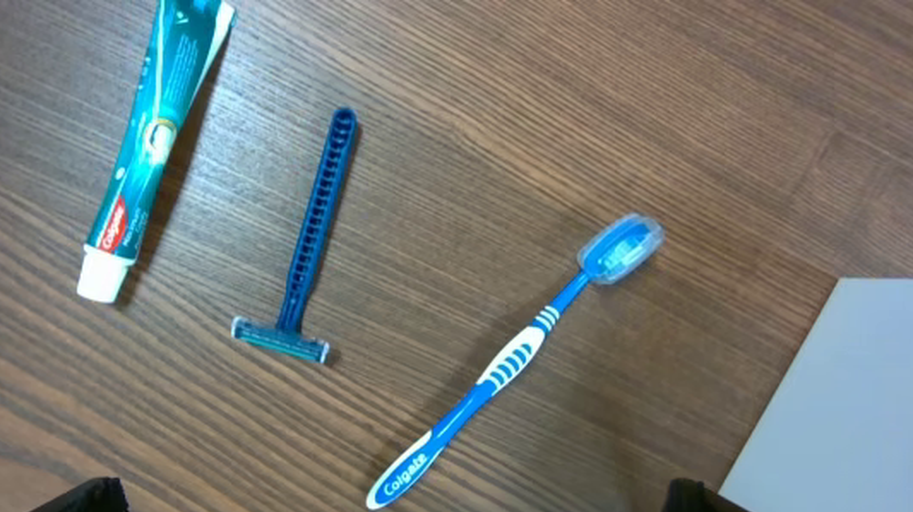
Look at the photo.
Which direction in the camera image, left or right, would you advise sending the gripper so it ends up nearer the teal-and-white toothpaste tube?
Left.

From the viewpoint of someone looking out from the camera, is the teal-and-white toothpaste tube on their right or left?
Left.

